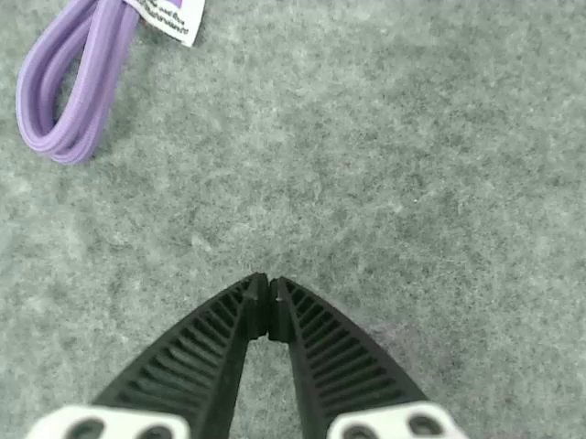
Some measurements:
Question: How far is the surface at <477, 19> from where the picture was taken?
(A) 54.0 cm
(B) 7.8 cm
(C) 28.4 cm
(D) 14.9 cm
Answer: (D) 14.9 cm

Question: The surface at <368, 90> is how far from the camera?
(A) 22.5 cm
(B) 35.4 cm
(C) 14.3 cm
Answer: (C) 14.3 cm

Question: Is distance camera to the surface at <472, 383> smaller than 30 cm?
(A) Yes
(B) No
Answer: (A) Yes

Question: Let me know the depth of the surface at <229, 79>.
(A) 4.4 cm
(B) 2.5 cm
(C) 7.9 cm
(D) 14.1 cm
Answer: (D) 14.1 cm

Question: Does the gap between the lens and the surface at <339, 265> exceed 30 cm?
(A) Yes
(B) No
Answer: (B) No

